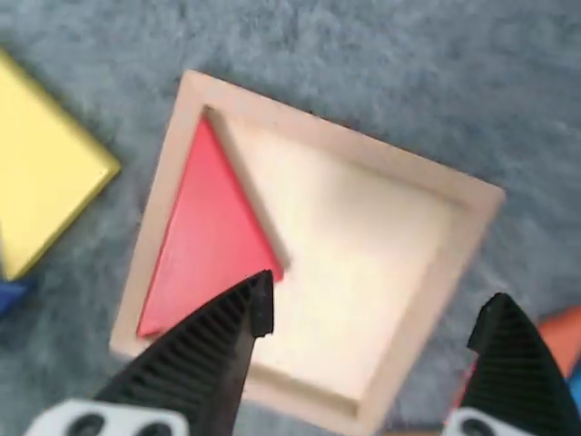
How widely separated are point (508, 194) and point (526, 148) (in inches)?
0.71

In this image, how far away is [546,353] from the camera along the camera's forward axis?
0.092 m

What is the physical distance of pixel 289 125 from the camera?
0.498 feet

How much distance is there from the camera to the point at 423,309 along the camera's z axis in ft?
0.546

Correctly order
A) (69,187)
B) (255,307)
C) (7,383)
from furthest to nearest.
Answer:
(7,383), (69,187), (255,307)

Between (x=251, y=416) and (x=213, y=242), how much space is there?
3.42 inches

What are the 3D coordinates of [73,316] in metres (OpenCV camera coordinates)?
(-0.101, 0.044, 0.184)

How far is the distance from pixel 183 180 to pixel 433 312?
0.370 feet

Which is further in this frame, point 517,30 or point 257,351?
point 257,351

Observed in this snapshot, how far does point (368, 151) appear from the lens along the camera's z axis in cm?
15.1

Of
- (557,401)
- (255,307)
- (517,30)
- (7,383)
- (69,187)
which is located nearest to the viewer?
(557,401)

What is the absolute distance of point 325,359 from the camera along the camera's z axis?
0.181 meters

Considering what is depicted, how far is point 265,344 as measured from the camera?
7.15 inches

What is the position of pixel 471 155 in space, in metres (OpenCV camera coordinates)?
(0.065, -0.024, 0.155)

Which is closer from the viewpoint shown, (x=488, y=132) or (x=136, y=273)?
(x=488, y=132)

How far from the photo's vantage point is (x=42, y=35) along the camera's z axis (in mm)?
154

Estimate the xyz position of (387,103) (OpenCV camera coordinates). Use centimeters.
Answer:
(3.2, -4.3, 15.2)

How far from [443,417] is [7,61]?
0.767ft

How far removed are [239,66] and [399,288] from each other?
108 mm

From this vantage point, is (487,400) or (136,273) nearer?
(487,400)

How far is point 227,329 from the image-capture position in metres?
0.102

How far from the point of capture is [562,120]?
0.150 m

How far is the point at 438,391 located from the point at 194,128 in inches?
6.01
